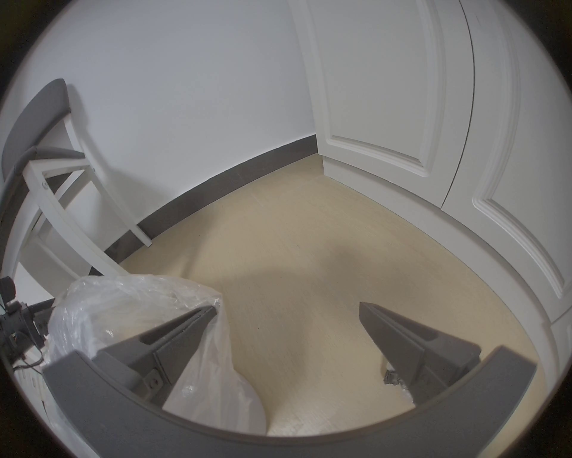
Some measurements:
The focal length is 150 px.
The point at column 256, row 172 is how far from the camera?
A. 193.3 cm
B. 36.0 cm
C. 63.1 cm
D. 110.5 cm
C
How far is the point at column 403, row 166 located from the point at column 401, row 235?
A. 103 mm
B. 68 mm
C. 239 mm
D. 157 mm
D
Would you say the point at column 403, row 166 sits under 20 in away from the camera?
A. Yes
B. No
A
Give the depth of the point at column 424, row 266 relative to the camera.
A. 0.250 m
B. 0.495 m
A
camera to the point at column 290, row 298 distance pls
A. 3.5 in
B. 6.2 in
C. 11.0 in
C
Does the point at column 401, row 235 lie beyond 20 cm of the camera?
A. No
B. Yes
B
